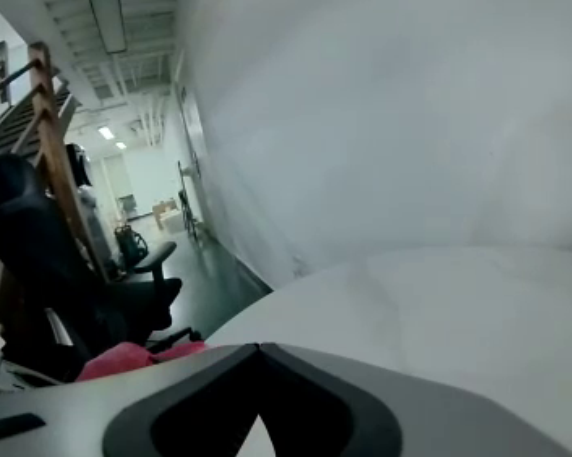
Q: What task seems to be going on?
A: No clear task; the gripper holds nothing visible.
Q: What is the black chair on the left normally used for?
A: It is normally used for sitting on.
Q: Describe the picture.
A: A dark gripper is over a pale, bare surface beside a white wall, with a black office chair, something pink and a long indoor space with boxes to the left.
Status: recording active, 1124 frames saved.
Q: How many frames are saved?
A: 1124 frames are saved.
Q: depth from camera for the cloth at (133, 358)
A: 0.208 m
